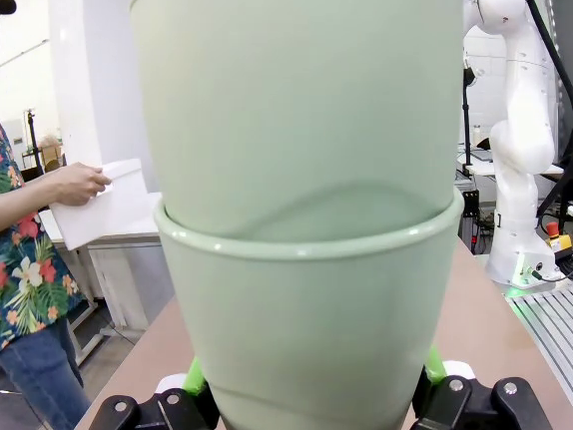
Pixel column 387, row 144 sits 6.1 cm from the camera.
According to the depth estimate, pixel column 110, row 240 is 116.5 cm from the camera.
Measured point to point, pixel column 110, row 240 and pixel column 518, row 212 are 125.4 cm apart.
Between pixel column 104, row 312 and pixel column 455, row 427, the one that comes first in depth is pixel column 455, row 427.
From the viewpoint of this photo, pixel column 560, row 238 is 83.4 cm away.
